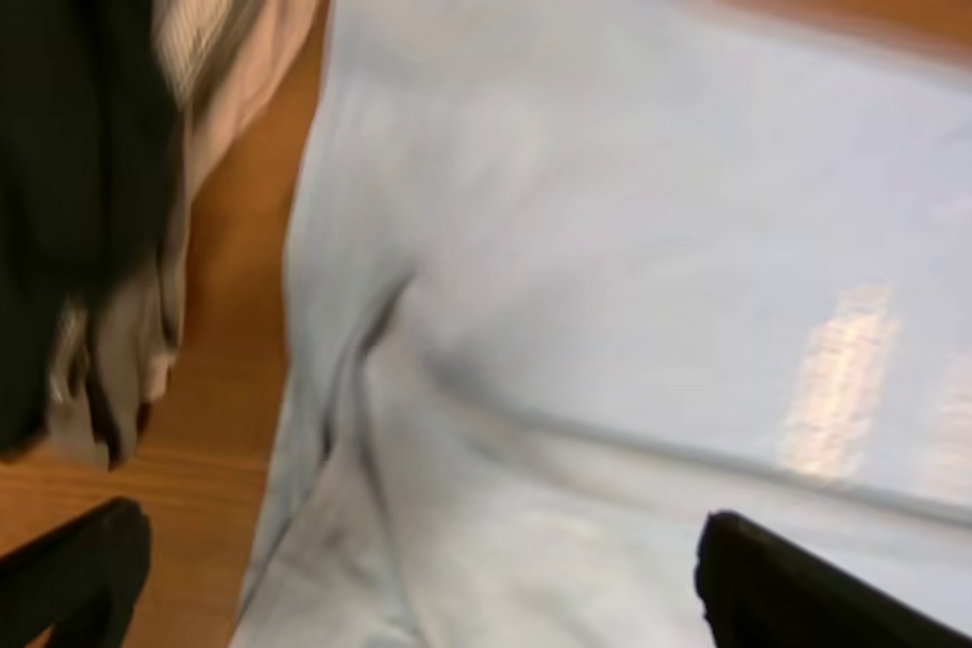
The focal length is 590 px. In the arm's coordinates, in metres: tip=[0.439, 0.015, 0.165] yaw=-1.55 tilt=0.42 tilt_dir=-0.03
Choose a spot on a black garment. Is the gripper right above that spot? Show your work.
Black garment: pixel (15, 114)
Where the gripper would land: (416, 386)
Error right in the picture: about -0.095 m
Error up in the picture: about 0.081 m
Picture right, in the arm's axes = (cos(yaw), sin(yaw)) = (cos(-1.55), sin(-1.55)) = (0.021, -1.000)
Picture up, in the arm's axes = (-sin(yaw), cos(yaw)) = (1.000, 0.021)
Move = error right * picture right + error up * picture up = -0.095 * (0.021, -1.000) + 0.081 * (1.000, 0.021) = (0.079, 0.097) m
Goal = tip + move = (0.439, 0.015) + (0.079, 0.097) = (0.518, 0.112) m
Distance to move = sqrt(0.079^2 + 0.097^2) = 0.125 m
Lined up (within 0.02 m)? 0.125 >= 0.02, so no
